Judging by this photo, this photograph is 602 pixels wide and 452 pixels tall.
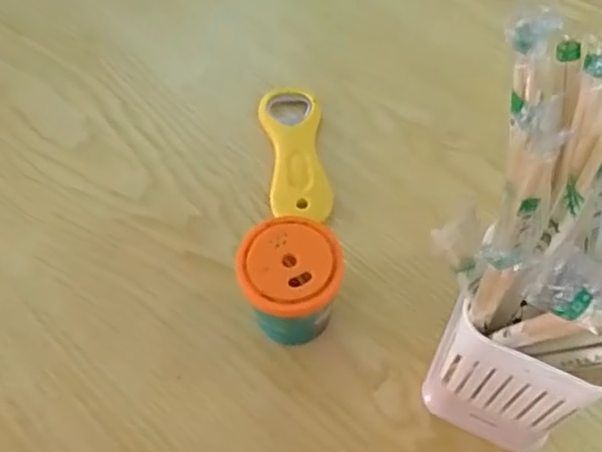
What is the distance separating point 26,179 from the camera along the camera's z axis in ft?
1.582

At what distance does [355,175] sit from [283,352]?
0.141m

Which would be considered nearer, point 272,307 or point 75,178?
point 272,307

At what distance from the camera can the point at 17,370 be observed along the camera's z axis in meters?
0.407

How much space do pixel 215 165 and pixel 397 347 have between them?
19.0 cm

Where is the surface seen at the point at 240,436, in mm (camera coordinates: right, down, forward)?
(-35, 123, 381)

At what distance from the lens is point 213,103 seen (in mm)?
518

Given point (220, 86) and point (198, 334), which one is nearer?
point (198, 334)

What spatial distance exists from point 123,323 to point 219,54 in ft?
0.804

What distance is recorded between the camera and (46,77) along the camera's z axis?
0.532 m

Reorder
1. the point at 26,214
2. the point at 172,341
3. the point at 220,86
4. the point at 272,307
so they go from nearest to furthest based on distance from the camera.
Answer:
the point at 272,307 → the point at 172,341 → the point at 26,214 → the point at 220,86

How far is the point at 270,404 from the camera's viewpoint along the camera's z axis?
392 millimetres

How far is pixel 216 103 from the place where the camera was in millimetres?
518

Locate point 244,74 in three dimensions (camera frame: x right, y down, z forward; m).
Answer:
(-0.046, -0.123, 0.534)

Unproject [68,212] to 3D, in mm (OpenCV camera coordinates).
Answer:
(-165, -10, 466)

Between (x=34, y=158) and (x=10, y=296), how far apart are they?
4.49 inches

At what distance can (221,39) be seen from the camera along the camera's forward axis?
556mm

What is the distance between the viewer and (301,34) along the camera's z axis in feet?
1.825

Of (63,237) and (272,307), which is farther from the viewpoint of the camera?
(63,237)

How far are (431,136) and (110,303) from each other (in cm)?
25.9

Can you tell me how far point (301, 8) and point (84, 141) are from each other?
22.1cm

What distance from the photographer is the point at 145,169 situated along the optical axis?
48.3 cm

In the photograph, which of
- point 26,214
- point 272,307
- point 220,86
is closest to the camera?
point 272,307
